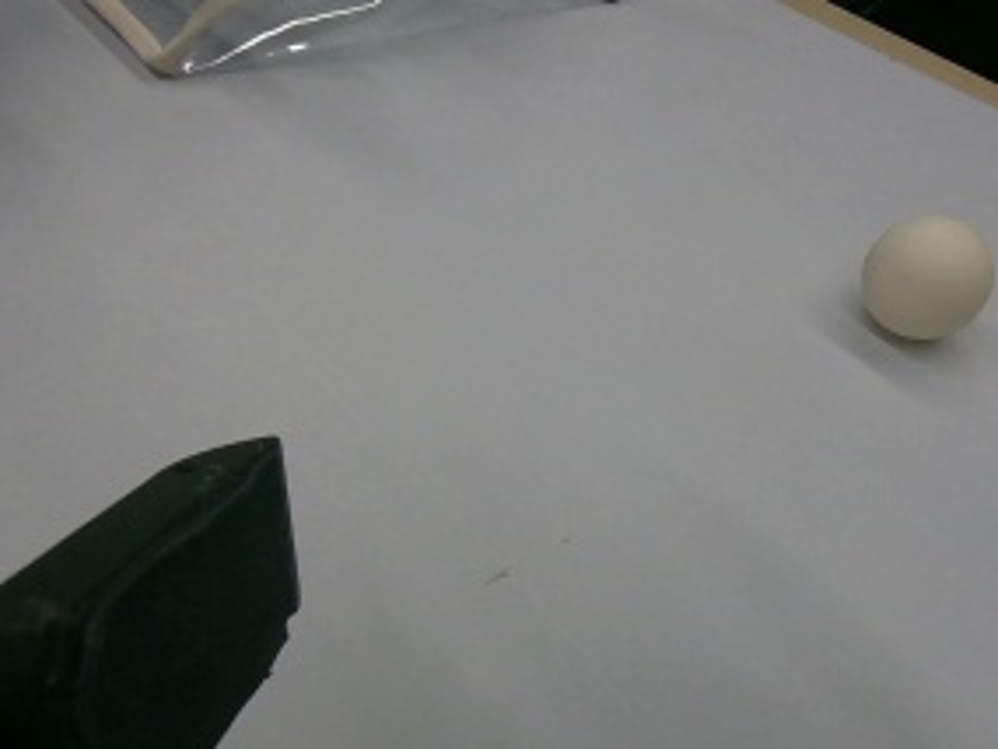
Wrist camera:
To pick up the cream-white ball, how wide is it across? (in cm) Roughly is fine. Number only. 4
